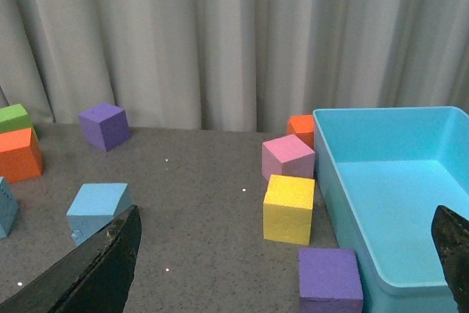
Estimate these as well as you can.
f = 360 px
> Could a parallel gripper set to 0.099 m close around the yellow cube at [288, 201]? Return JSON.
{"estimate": true}
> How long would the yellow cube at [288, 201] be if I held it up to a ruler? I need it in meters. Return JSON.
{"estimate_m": 0.084}
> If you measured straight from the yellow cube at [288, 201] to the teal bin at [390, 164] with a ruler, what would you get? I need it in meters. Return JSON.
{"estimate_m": 0.261}
